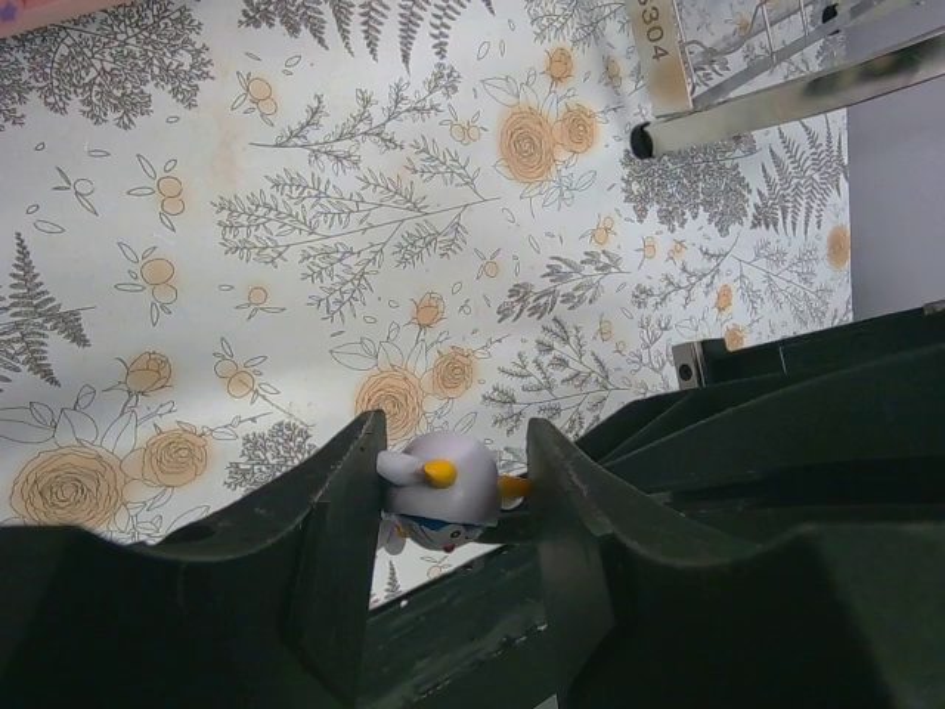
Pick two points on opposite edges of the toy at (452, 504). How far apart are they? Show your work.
Actual size ≈ 2.8 cm
Endpoints: (451, 431), (453, 548)
Size in pixels = √((453 - 451)² + (548 - 431)²) = 117 px
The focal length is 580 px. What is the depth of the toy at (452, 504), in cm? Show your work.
Depth = focal length · actual size / size in pixels = 580 · 2.8 / 117 = 13.9 cm
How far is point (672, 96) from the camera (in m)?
0.344
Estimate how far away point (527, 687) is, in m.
0.382
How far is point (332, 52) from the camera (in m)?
0.277
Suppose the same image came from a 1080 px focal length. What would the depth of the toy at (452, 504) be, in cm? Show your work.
Depth = focal length · actual size / size in pixels = 1080 · 2.8 / 117 = 25.8 cm
